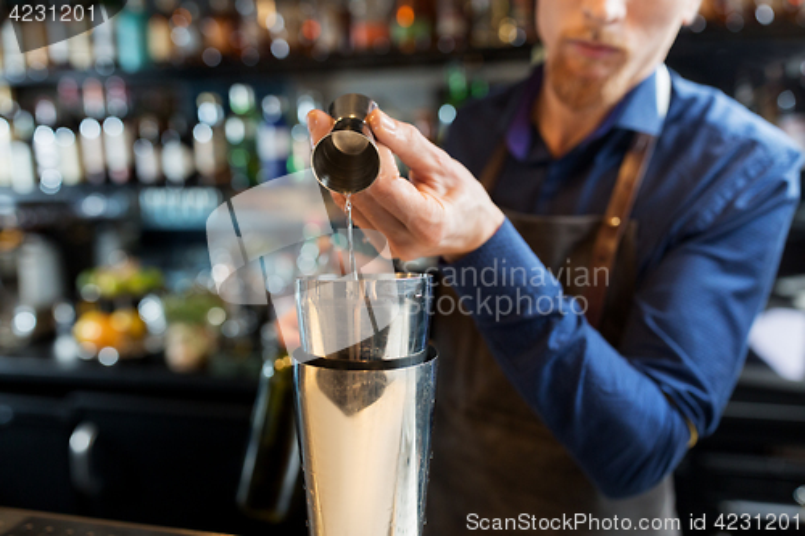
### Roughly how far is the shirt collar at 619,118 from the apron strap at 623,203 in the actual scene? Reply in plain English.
Best guess: 88 mm.

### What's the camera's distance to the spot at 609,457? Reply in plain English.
Maybe 770 mm.

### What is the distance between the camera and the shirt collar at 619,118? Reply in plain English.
881 mm, roughly.

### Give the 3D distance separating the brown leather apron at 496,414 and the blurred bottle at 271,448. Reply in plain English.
253 mm or so.

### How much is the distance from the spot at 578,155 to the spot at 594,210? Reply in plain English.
Roughly 62 mm.

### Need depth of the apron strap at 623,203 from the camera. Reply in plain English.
Roughly 885 mm from the viewpoint.

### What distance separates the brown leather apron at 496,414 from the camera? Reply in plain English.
Estimated at 955 mm.

